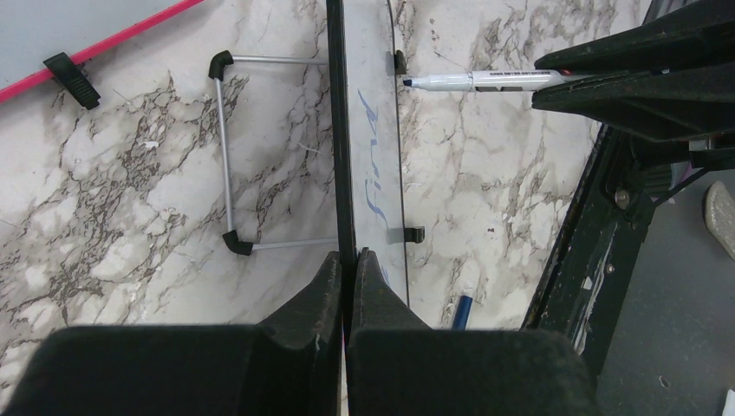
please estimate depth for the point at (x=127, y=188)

0.266 metres

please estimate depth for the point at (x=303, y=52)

0.329 metres

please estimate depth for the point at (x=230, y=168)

0.297 metres

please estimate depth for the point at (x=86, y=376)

0.031 metres

